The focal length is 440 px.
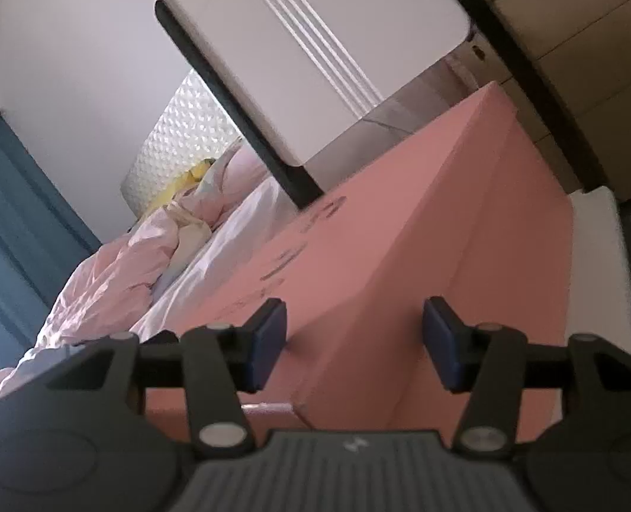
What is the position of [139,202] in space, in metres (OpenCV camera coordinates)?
(-0.940, -0.265, 2.218)

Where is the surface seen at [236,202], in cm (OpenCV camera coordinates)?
(-21.4, -14.2, 118.1)

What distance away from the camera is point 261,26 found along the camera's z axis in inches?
17.77

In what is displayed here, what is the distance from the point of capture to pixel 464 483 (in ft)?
0.161

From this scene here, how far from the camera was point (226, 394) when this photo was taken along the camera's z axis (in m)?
0.073

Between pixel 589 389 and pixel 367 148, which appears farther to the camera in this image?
pixel 367 148

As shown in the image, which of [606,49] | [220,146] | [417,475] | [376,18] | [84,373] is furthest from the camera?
[220,146]

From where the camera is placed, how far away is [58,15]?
1812 mm

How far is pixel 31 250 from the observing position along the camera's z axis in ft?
8.887

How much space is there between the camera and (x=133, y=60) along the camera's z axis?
5.729 feet

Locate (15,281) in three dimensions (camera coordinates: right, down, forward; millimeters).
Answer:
(-2091, 236, 2568)

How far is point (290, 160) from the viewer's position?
54.2cm

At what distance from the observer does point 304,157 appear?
527 mm

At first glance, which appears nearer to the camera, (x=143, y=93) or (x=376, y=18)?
(x=376, y=18)

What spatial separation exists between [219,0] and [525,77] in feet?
1.190

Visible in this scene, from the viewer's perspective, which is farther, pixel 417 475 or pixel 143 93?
pixel 143 93

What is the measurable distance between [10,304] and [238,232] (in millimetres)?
2802

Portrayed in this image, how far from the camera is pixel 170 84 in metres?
1.732

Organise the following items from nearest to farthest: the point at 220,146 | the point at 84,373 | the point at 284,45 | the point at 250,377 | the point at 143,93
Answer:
the point at 84,373
the point at 250,377
the point at 284,45
the point at 220,146
the point at 143,93

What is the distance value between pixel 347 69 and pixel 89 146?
2402 millimetres

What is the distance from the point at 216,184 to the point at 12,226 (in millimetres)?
2384

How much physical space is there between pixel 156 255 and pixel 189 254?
8.1 centimetres

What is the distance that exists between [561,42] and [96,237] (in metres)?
3.174
